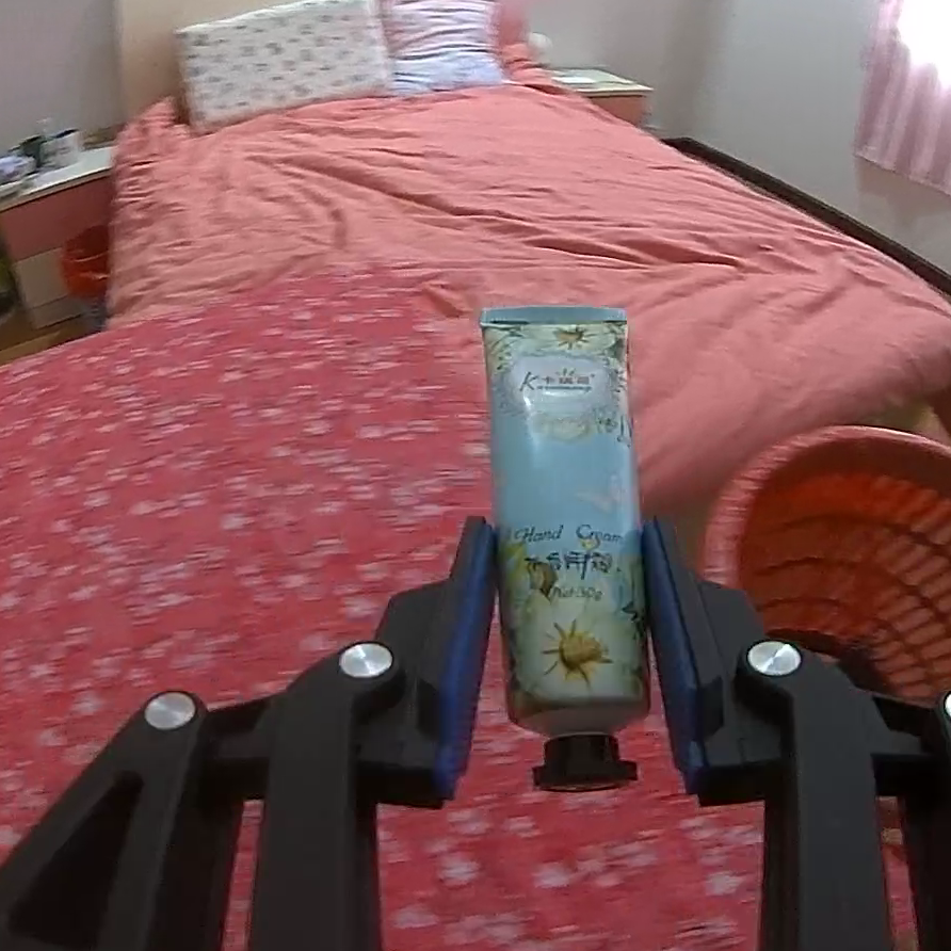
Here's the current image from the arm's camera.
Which vertical edge of the picture, right or left, is nearest to the orange lattice basket at (x=886, y=543)?
right

Is a small rightward camera yaw a good way to centre the orange lattice basket at (x=886, y=543)?
yes

